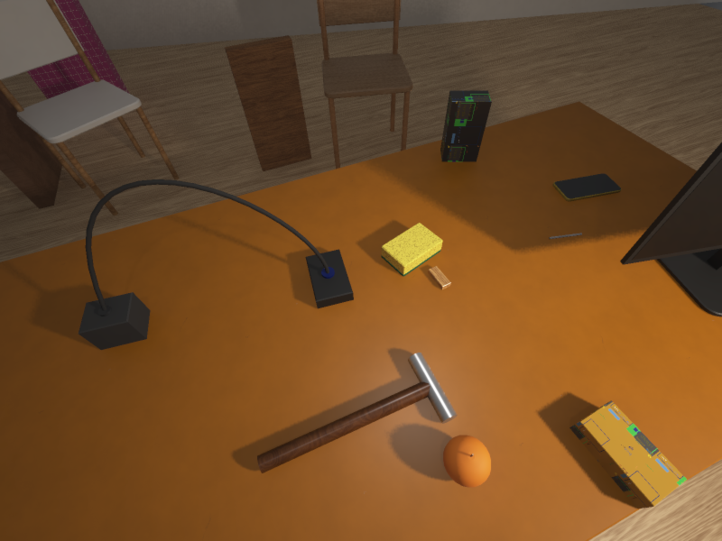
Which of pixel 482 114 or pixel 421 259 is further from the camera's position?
pixel 482 114

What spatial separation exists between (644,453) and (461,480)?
0.254 metres

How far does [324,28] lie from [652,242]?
1.861 m

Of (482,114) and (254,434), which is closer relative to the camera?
(254,434)

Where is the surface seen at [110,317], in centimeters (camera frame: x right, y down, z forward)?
(-43.0, 8.1, 60.3)

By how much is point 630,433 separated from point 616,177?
66.7 cm

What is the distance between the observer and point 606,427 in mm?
496

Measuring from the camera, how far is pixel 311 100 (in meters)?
2.606

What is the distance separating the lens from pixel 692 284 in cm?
67.0

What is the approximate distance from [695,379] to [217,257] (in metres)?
0.901

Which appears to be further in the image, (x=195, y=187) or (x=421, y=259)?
(x=421, y=259)

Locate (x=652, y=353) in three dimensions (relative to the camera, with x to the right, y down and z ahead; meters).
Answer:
(0.497, 0.142, 0.598)

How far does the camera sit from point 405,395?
54.4cm

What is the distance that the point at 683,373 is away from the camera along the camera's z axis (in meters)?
0.575

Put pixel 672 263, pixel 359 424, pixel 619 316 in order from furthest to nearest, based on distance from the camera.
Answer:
pixel 672 263
pixel 619 316
pixel 359 424

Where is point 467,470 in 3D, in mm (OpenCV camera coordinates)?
(138, 258, 454)

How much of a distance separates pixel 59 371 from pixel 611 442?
88.6 centimetres

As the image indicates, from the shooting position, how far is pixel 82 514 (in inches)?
19.09

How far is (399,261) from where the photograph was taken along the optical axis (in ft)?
2.293

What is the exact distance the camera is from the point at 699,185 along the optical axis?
18.13 inches

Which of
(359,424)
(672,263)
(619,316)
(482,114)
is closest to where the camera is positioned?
(359,424)

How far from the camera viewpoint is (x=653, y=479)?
456mm

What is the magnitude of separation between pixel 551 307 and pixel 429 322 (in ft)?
0.771
